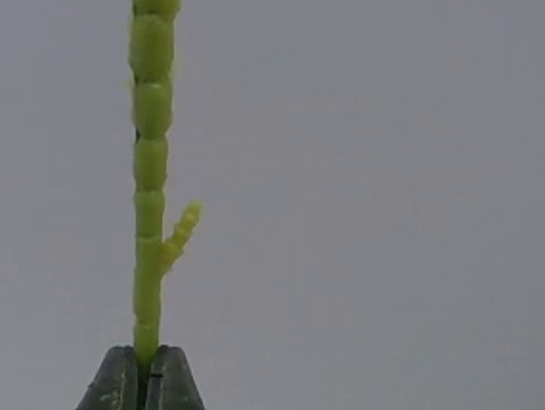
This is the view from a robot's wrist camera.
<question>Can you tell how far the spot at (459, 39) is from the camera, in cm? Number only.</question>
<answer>47.3</answer>
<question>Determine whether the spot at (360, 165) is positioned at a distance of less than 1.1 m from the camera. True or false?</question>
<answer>True</answer>
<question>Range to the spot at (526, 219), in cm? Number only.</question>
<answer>50.2</answer>
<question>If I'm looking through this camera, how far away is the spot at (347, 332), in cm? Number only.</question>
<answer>53.4</answer>
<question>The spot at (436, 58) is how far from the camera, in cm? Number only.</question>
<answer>47.7</answer>
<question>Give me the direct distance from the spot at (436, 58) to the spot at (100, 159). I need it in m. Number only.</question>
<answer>0.225</answer>
